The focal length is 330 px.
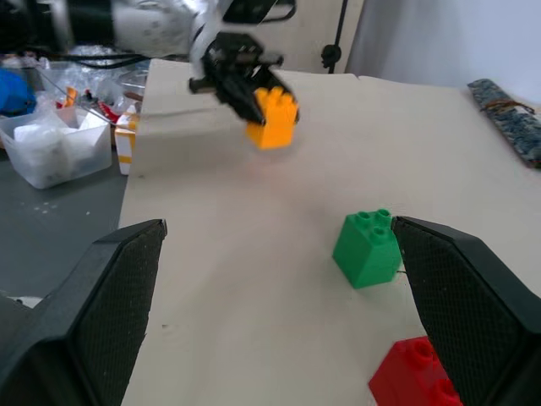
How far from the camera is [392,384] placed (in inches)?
6.20

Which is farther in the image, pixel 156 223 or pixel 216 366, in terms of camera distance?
pixel 216 366

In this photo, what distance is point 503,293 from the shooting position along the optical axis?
6.2 cm

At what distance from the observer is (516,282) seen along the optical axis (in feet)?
0.21

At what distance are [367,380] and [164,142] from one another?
0.29 meters

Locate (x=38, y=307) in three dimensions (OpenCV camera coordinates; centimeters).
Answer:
(-4.1, 1.9, 5.9)

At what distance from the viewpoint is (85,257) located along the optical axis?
0.07 m

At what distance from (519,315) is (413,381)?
0.339 feet

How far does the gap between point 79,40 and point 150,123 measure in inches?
4.35

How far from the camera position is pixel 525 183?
0.39 meters

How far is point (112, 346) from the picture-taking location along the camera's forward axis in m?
0.07

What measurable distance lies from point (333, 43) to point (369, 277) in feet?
3.42

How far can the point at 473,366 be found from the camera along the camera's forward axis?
0.218 ft

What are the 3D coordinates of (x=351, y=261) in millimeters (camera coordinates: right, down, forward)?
(57, 41, 228)

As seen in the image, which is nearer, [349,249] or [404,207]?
[349,249]

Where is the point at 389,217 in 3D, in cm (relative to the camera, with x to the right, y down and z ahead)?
(8.2, 1.1, 22.7)

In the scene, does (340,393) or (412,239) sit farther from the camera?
(340,393)

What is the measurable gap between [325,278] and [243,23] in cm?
25.0

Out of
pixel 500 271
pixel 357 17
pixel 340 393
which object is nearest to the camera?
pixel 500 271

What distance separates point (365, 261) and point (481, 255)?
146 mm

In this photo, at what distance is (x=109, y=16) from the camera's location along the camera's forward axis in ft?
0.98

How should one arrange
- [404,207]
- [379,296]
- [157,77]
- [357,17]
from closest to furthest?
[379,296], [404,207], [157,77], [357,17]

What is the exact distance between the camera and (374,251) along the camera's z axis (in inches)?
8.18
